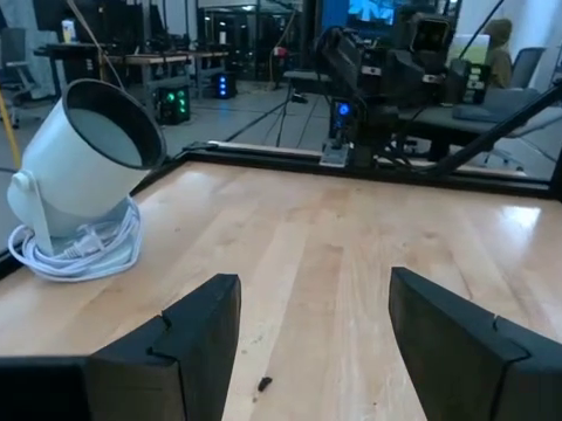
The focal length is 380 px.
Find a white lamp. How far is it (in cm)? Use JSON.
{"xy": [73, 228], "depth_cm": 40.5}
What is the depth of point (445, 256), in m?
0.477
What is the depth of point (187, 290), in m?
0.393
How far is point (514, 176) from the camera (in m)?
0.743
